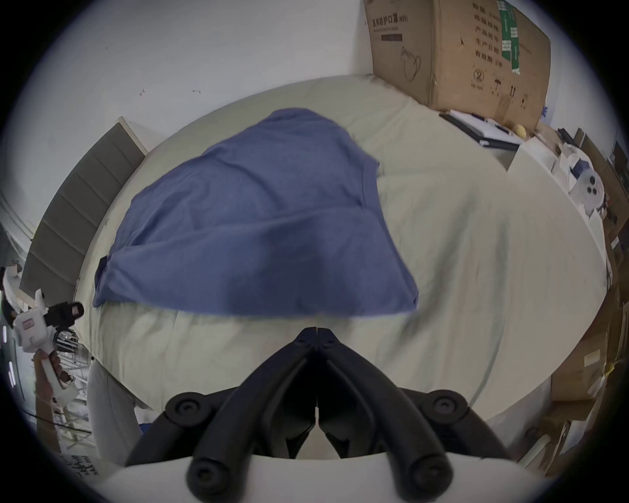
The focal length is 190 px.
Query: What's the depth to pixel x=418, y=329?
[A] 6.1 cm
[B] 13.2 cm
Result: B
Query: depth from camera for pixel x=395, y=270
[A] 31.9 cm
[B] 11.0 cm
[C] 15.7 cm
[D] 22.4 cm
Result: C
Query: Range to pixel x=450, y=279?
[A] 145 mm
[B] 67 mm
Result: A
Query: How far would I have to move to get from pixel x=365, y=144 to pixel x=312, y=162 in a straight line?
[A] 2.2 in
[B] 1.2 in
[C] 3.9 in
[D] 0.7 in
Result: C
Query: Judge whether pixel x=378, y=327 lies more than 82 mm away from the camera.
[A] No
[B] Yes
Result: B
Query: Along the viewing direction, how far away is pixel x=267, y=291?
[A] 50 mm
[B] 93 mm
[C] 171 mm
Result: C
